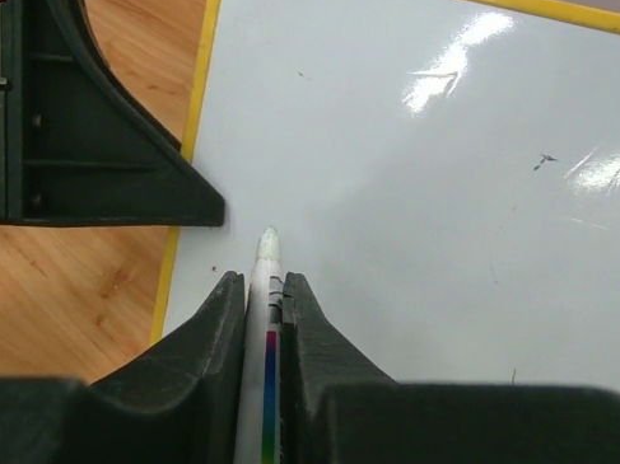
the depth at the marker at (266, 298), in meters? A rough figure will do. I'd estimate 0.13 meters.
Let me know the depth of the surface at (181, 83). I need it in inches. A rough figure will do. 20 inches or so.
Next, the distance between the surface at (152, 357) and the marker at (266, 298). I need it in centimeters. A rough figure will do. I get 5 centimeters.
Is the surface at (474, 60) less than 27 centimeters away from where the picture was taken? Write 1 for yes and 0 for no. 1
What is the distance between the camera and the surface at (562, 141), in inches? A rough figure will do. The camera is 7 inches from the surface at (562, 141).
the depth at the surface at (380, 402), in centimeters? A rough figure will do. It's 3 centimeters away.
